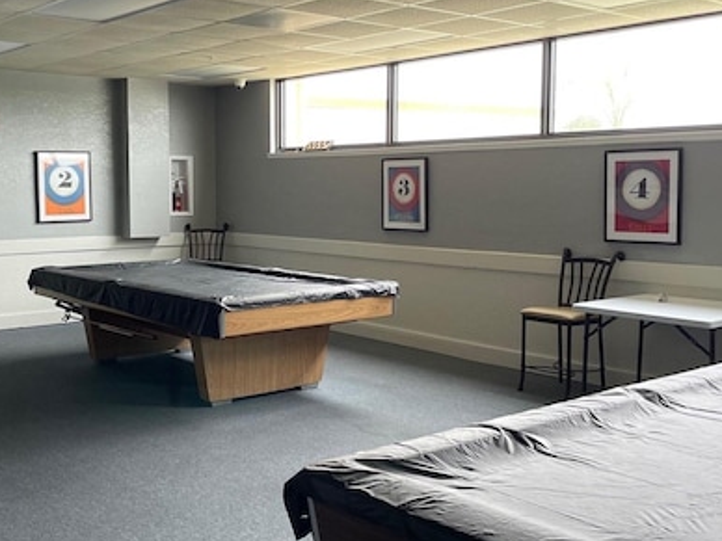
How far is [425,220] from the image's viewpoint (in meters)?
6.93

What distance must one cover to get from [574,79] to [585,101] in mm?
190

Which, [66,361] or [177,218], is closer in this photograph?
[66,361]

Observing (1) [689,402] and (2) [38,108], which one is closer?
(1) [689,402]

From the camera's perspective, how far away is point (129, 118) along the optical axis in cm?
801

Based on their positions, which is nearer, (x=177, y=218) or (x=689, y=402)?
(x=689, y=402)

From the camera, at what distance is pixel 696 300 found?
5.39 m

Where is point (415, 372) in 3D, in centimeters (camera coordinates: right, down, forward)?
(37, 71, 609)

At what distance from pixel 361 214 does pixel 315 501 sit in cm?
577

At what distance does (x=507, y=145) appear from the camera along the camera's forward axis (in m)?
6.34

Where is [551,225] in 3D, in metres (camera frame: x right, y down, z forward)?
(1.31, -0.31, 6.12)

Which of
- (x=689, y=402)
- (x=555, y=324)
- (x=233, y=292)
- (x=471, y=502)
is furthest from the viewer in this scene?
(x=555, y=324)

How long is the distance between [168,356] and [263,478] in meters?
2.80

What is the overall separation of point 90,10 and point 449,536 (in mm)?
4433

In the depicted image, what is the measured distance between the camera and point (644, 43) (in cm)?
572

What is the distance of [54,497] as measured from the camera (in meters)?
3.57

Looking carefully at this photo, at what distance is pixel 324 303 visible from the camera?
4940mm

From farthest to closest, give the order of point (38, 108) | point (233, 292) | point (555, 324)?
point (38, 108) → point (555, 324) → point (233, 292)

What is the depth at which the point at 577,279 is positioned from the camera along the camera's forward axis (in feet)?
19.7

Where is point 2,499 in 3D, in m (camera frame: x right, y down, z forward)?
(-1.49, 0.96, 3.53)

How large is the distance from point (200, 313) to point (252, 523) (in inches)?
55.3

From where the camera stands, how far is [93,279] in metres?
5.53

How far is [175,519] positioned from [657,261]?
140 inches
